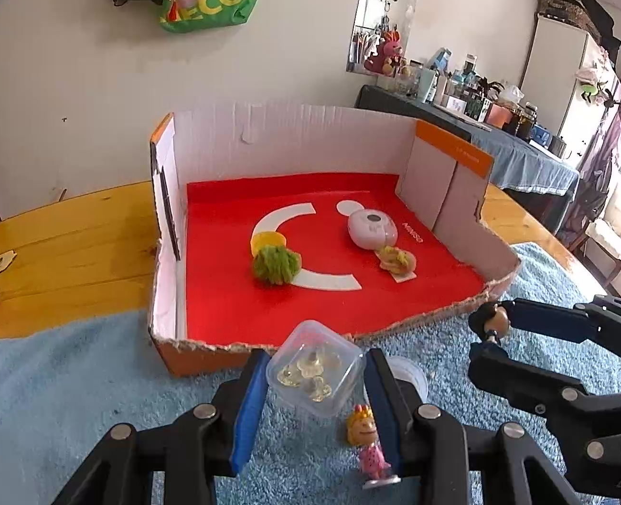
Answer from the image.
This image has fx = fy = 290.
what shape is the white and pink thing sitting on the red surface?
it's rounded, a bit like an egg.
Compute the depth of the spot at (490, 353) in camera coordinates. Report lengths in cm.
Approximately 10.5 centimeters.
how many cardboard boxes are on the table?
there's one cardboard box on the table.
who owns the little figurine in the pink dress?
can't tell from the photo
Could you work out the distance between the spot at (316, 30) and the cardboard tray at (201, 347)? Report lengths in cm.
Approximately 131.0 centimeters.
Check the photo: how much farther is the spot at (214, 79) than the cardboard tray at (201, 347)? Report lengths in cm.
Approximately 85.7 centimeters.
